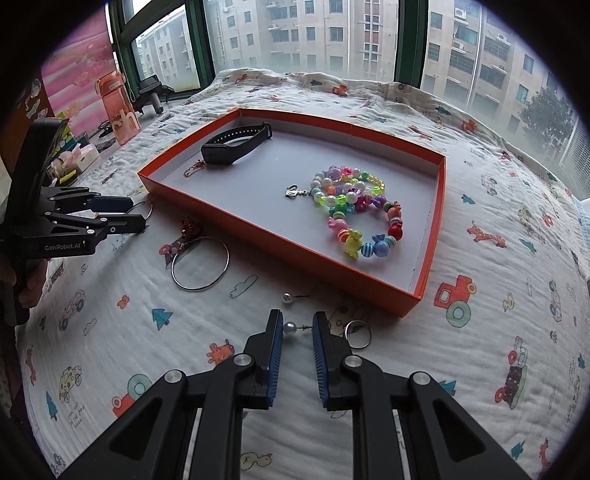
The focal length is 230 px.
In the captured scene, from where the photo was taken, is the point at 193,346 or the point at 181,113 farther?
the point at 181,113

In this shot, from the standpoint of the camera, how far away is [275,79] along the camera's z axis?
0.425m

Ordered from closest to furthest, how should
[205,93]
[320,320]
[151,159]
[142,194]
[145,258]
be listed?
1. [320,320]
2. [145,258]
3. [142,194]
4. [151,159]
5. [205,93]

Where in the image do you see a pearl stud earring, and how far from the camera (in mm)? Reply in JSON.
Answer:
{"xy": [290, 327], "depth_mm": 127}

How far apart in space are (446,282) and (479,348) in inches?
2.24

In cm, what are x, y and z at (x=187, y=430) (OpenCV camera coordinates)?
(-3.7, 5.9, 5.3)

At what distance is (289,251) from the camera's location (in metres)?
0.140

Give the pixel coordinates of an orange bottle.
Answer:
(120,106)

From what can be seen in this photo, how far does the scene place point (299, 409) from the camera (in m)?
0.103

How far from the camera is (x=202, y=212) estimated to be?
172 mm

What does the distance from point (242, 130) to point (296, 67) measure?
348 mm

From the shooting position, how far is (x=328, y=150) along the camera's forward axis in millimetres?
246

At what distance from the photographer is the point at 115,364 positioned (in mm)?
113

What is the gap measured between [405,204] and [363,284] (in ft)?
0.361

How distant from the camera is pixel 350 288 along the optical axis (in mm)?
135

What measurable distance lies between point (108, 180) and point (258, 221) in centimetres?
32.6

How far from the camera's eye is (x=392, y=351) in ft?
0.390

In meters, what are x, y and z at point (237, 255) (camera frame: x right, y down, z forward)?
(-0.044, 0.000, 0.166)

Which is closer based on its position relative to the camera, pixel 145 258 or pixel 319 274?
pixel 319 274

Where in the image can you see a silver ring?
(357, 333)
